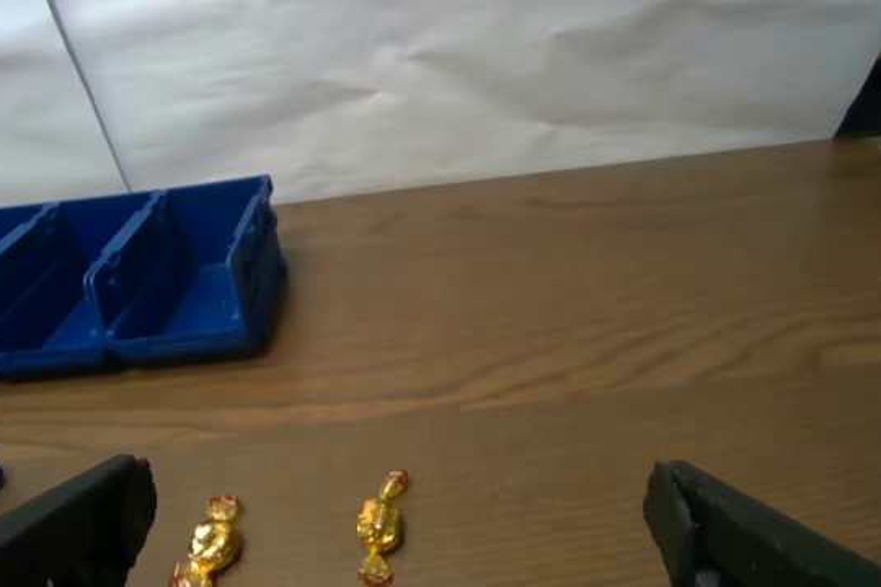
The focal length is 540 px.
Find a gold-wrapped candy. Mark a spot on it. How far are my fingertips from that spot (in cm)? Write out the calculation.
Where the fingertips would meet: at (406, 462), depth ≈ 9.9 cm
Gold-wrapped candy: at (214, 548), depth ≈ 25.6 cm
Ahead = object depth - fingertip depth = 25.6 - 9.9 = 15.7 cm
Right of the fingertips ≈ -9.2 cm
Down from the fingertips ≈ 9.0 cm
Straight-line distance = √(ahead² + right² + down²) = √(15.7² + (-9.2)² + 9.0²) = 20.3 cm
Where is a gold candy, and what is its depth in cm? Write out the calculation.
Position in the image: (380, 532)
Edges: (358, 526), (402, 530)
Apparent span = √((402 - 358)² + (530 - 526)²) = 44 px
True span ≈ 2.1 cm
Distance = focal length × true span / apparent span = 540 × 2.1 / 44 = 25.8 cm
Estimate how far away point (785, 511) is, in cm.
25.1
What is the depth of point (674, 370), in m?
0.333
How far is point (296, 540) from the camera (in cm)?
26.5
